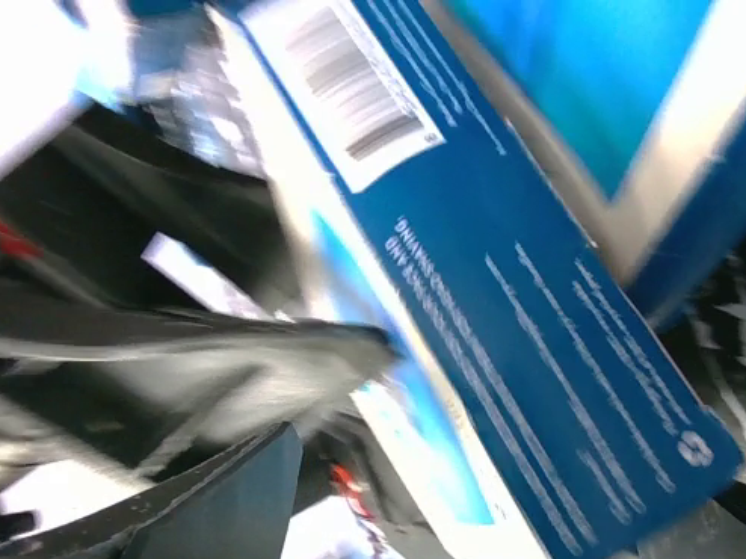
From the fingertips, the distance to the box at column 539, row 426 comes to 0.059 m.
